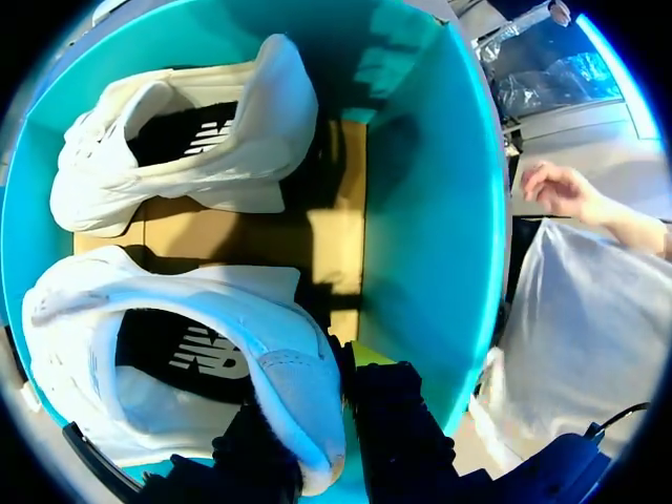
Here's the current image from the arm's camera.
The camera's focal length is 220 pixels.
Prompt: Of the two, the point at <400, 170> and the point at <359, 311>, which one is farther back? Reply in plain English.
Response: Of the point at <400, 170> and the point at <359, 311>, the one sitting further away is the point at <359, 311>.

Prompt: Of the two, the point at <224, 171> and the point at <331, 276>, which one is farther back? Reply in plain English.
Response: Of the point at <224, 171> and the point at <331, 276>, the one sitting further away is the point at <331, 276>.

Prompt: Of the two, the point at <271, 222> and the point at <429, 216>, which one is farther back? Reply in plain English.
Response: Of the point at <271, 222> and the point at <429, 216>, the one sitting further away is the point at <271, 222>.

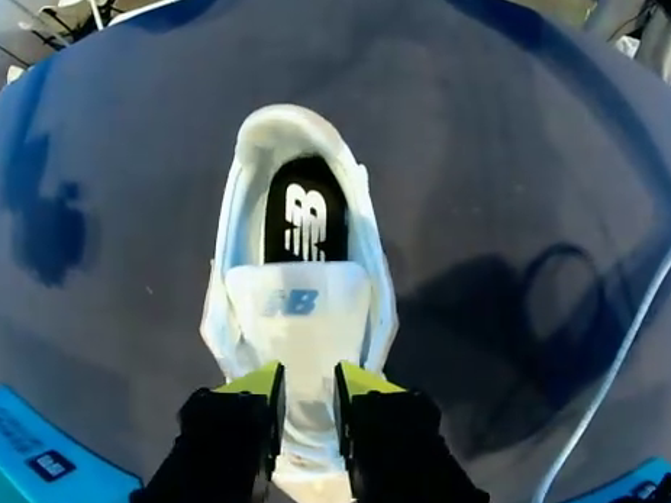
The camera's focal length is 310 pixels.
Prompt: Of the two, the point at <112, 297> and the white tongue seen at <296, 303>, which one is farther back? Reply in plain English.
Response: Of the point at <112, 297> and the white tongue seen at <296, 303>, the one sitting further away is the point at <112, 297>.

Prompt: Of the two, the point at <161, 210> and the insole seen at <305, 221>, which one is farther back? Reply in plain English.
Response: Of the point at <161, 210> and the insole seen at <305, 221>, the one sitting further away is the point at <161, 210>.

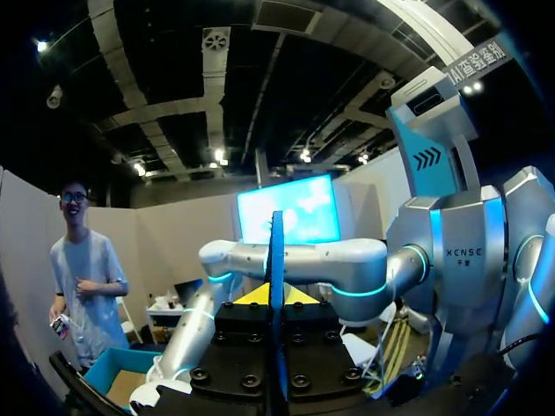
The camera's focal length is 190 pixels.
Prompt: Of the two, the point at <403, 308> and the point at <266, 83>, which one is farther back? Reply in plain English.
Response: Of the point at <403, 308> and the point at <266, 83>, the one sitting further away is the point at <266, 83>.

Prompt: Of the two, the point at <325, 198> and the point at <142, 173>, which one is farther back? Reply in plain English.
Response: Of the point at <325, 198> and the point at <142, 173>, the one sitting further away is the point at <142, 173>.

